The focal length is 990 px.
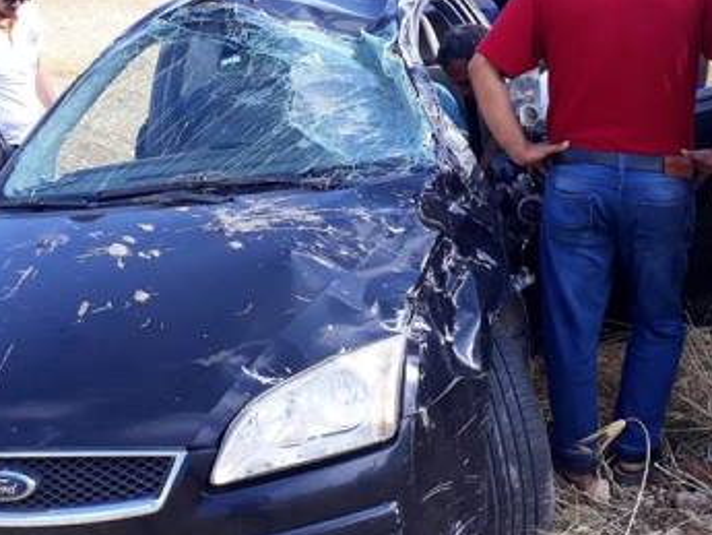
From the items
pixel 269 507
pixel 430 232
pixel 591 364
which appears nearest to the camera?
pixel 269 507

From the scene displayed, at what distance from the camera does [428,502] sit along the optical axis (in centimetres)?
191

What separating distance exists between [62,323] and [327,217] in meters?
0.65

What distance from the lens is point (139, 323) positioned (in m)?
2.05

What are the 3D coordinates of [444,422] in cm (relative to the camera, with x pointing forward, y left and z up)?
(196, -17, -30)

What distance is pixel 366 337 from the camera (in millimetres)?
1944

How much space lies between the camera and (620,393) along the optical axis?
2846 millimetres

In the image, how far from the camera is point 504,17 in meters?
2.59

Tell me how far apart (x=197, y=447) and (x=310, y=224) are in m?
0.70

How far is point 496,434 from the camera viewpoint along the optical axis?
225 cm

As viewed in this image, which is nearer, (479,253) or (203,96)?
(479,253)

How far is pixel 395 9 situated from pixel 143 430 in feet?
5.55

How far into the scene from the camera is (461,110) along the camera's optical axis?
3.02 metres

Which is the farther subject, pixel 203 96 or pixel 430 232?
pixel 203 96

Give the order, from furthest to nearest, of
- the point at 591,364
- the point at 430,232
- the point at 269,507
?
1. the point at 591,364
2. the point at 430,232
3. the point at 269,507

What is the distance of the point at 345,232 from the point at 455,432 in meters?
0.55

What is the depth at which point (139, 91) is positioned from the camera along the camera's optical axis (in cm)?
301

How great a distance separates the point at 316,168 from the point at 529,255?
2.81ft

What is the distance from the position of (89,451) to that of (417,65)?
154 centimetres

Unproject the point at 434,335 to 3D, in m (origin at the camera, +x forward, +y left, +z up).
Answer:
(2.02, -0.16, -0.14)

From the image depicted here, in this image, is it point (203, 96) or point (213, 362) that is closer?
point (213, 362)

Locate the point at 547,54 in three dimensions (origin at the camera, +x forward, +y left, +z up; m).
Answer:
(2.62, -0.51, 0.57)

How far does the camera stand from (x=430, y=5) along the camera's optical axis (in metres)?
3.27
